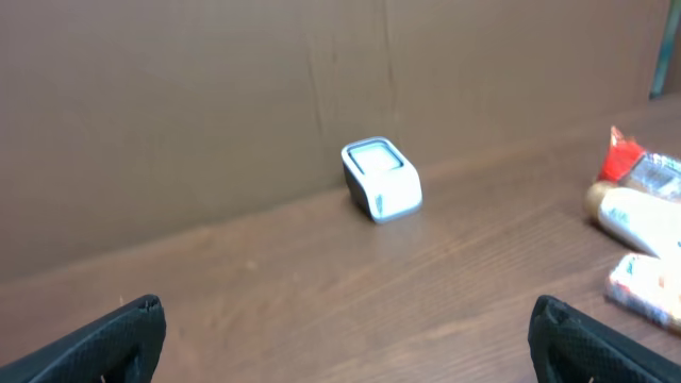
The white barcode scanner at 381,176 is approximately 10.7 cm in width.
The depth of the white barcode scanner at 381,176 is 52.2 cm.
